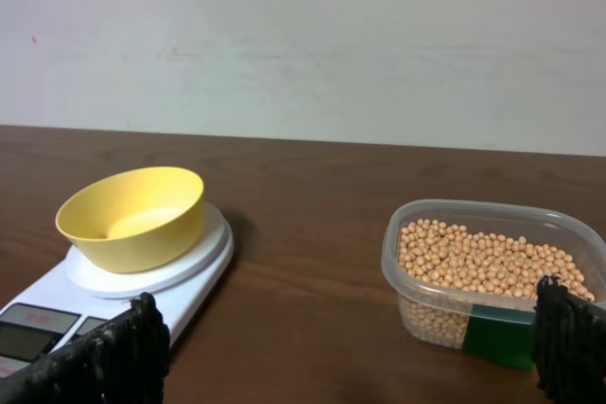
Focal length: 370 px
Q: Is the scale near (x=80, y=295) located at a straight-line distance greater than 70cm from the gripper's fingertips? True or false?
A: False.
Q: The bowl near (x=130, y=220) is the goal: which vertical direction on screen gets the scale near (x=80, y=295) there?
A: Up.
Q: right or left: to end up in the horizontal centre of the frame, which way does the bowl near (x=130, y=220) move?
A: Right.
